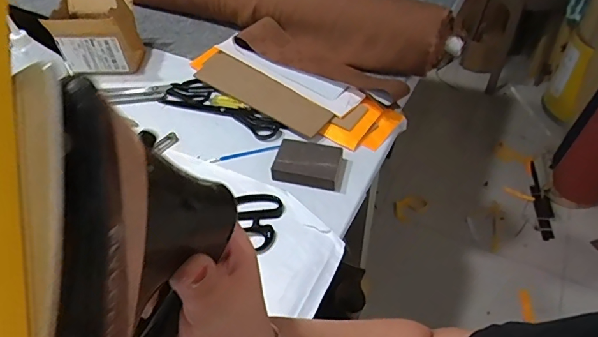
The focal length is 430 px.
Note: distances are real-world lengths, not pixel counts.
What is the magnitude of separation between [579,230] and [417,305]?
651mm

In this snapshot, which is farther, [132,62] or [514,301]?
[514,301]

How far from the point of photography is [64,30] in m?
0.781

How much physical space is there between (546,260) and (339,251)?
3.483 ft

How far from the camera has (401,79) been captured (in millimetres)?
778

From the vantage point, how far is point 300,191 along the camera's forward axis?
632 mm

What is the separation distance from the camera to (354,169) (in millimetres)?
658

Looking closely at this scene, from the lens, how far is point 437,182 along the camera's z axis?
5.112ft

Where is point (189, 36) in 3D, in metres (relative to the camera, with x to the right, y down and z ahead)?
(-0.235, -0.285, 0.932)

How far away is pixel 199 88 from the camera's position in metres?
0.800

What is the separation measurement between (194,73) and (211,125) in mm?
156

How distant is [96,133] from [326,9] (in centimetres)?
73.9

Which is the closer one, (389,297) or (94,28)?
(94,28)

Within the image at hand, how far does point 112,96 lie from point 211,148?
0.251 metres

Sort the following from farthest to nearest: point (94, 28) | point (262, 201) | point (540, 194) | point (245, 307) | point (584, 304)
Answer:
point (540, 194), point (584, 304), point (94, 28), point (262, 201), point (245, 307)

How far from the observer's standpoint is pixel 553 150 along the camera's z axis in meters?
1.558

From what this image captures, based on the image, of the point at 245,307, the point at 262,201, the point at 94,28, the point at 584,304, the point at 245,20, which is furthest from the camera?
the point at 584,304

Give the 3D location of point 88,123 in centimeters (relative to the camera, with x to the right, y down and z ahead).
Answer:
(-6.1, -1.3, 12.7)

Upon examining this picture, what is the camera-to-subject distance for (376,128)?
70.7 centimetres

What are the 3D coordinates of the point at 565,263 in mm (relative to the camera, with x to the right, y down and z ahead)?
(846, 300, 1337)

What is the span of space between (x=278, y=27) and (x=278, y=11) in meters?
0.031

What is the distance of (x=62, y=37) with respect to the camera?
2.593 ft
